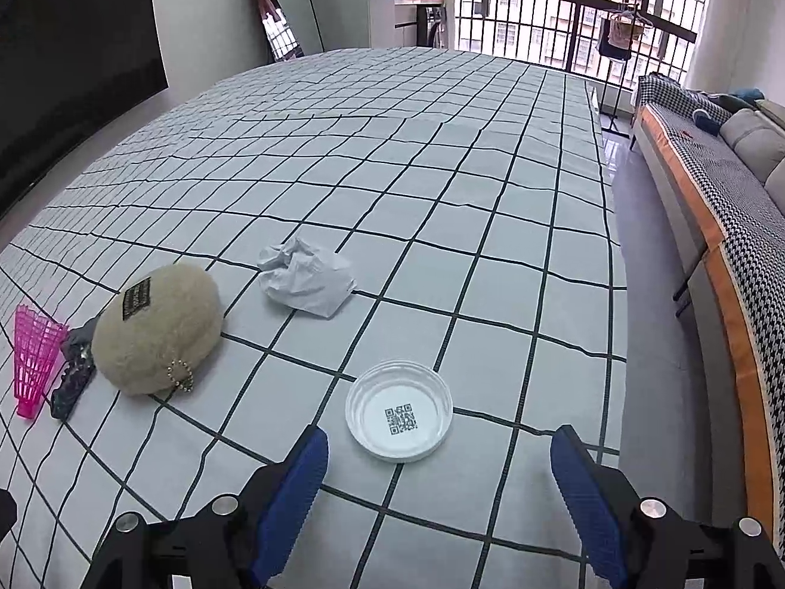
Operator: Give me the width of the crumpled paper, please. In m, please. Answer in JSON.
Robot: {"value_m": 0.032}
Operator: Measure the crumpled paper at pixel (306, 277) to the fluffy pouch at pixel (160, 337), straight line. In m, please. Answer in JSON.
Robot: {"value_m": 0.074}
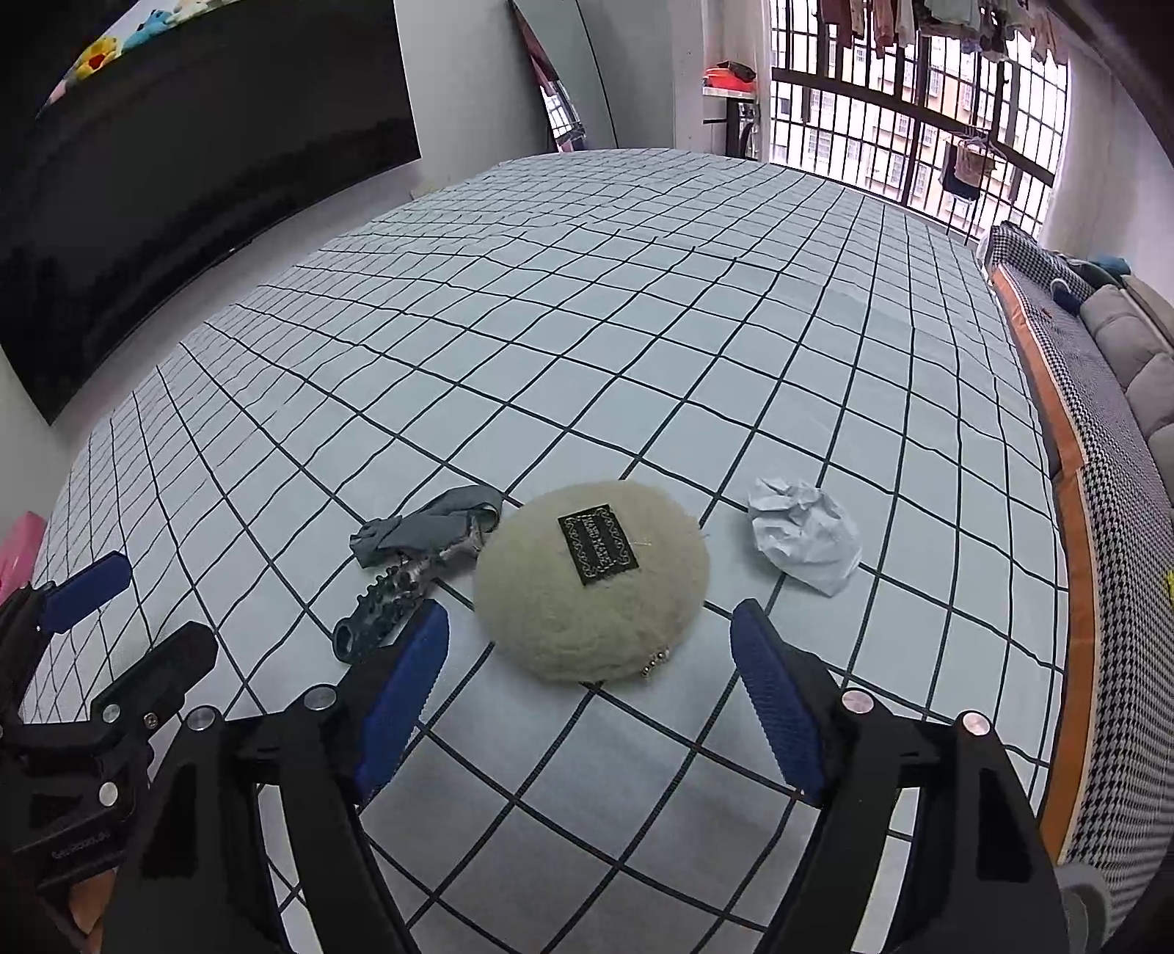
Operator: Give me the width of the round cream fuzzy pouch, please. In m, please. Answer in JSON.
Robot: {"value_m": 0.071}
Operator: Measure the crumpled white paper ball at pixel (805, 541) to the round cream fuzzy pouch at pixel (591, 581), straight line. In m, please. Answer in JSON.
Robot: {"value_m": 0.082}
